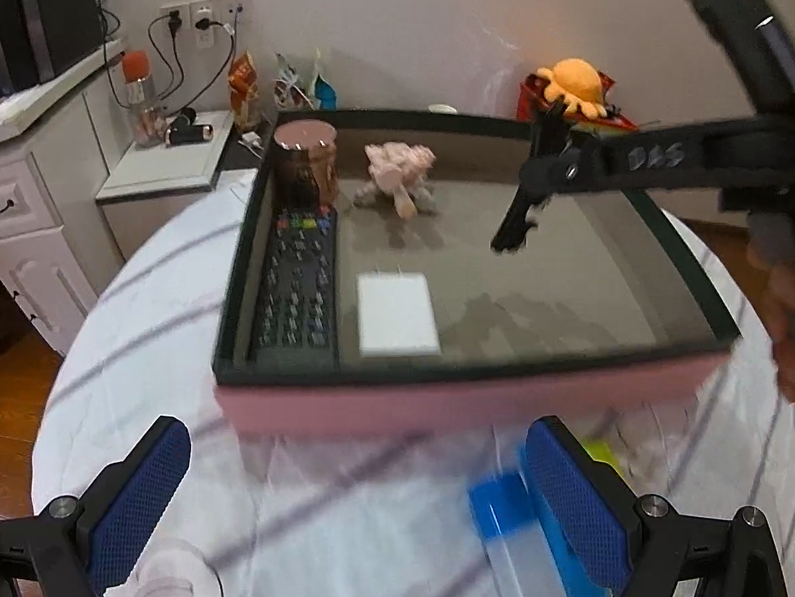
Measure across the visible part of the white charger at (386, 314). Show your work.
Real size: about 3.8 cm
Edge pixels: (358, 315), (433, 313)
Size in the image = sqrt((433 - 358)^2 + (315 - 313)^2) = 75 px
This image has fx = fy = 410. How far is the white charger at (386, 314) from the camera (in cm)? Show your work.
Depth = focal length * real size / size in the image = 410 * 3.8 / 75 = 20.8 cm
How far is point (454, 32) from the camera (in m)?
0.911
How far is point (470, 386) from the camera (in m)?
0.156
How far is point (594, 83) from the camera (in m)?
0.831
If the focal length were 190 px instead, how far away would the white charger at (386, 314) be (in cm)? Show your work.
Depth = focal length * real size / size in the image = 190 * 3.8 / 75 = 9.6 cm
